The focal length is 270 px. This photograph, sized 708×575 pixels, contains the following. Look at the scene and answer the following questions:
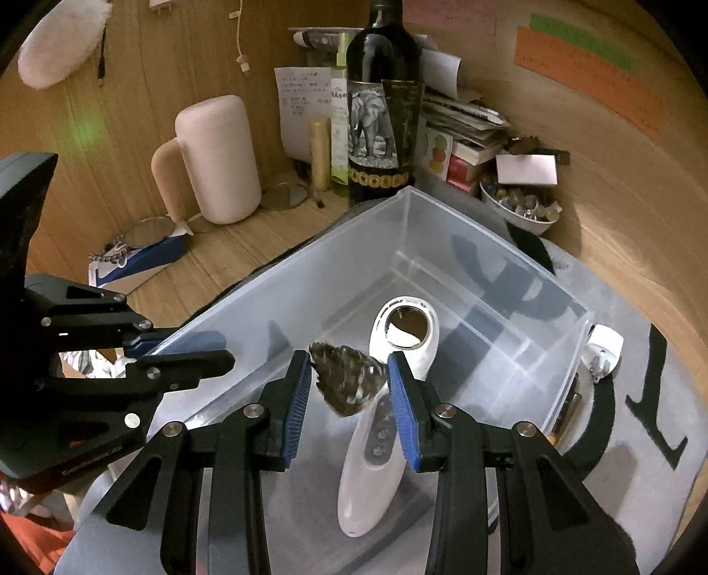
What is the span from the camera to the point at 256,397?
0.567 ft

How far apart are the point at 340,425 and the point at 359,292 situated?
108 mm

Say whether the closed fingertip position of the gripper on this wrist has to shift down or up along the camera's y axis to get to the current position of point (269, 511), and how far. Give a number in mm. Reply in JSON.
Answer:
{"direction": "down", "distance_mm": 99}

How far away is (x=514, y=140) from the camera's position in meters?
0.230

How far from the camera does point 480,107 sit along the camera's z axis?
23.5 cm

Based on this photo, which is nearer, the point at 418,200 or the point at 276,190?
the point at 418,200

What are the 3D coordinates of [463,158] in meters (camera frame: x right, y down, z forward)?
(0.127, -0.147, 0.252)

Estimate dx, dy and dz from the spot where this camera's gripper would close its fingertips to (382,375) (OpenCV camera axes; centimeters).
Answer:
(1.6, 0.2, -0.6)

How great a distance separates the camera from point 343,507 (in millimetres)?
118

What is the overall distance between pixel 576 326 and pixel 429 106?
0.803 feet

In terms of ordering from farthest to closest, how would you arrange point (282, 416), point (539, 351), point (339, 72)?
point (339, 72) > point (539, 351) > point (282, 416)

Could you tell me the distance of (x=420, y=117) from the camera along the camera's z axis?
23.9 centimetres

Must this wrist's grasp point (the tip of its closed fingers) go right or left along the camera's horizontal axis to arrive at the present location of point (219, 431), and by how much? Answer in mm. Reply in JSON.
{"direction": "left", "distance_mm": 38}

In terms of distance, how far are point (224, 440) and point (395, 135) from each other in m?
0.257

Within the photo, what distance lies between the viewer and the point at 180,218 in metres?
0.266

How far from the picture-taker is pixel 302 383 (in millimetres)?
101

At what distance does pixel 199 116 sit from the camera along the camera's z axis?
0.202 meters

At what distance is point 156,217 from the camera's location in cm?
28.1

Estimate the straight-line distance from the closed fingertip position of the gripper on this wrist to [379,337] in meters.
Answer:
0.039

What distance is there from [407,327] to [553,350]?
0.115 metres

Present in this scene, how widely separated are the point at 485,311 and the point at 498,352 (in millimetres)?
35

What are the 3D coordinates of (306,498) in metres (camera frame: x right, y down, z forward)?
(-0.024, 0.126, 0.131)

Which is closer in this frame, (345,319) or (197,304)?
(345,319)

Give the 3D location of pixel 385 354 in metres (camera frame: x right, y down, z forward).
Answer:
(0.022, 0.035, 0.153)

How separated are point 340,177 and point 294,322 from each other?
0.220 m

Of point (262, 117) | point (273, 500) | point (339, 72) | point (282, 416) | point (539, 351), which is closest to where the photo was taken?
point (282, 416)

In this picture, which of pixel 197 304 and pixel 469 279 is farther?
pixel 197 304
